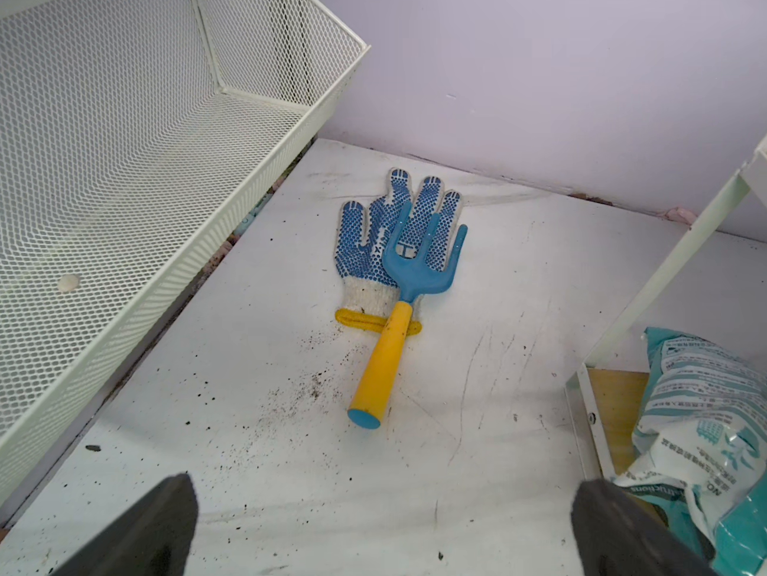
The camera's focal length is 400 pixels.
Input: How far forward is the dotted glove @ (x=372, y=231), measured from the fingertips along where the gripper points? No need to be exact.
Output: 33 cm
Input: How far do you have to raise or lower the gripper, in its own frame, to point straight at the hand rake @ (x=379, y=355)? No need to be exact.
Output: down by 10 cm
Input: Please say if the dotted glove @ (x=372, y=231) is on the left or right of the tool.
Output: left
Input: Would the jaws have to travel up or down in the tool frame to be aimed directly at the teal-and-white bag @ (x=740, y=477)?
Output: down
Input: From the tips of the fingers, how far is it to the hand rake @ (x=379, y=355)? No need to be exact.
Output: 22 cm
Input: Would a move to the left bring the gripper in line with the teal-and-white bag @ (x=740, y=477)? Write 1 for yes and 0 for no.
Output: 0
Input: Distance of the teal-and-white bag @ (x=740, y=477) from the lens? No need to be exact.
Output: 18 cm
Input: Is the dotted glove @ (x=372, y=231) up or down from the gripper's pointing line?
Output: down
